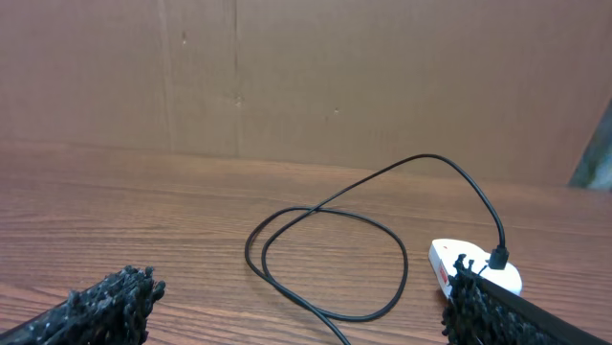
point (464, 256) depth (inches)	13
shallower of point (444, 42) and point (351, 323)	point (351, 323)
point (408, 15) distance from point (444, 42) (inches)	3
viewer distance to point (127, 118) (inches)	25
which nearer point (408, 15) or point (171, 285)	point (171, 285)
